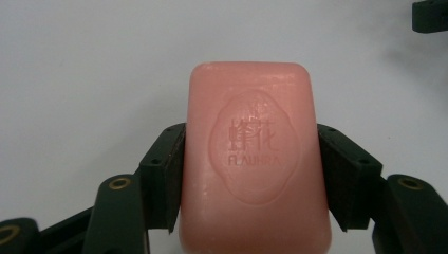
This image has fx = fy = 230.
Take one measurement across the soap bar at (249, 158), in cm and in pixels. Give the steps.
Physical size ≈ 4.9 cm
Opposite edges: (185, 158), (319, 158)
Size in pixels = 319 - 185 = 134 px
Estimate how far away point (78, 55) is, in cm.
18.2
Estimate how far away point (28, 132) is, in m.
0.155
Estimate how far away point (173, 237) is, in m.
0.118
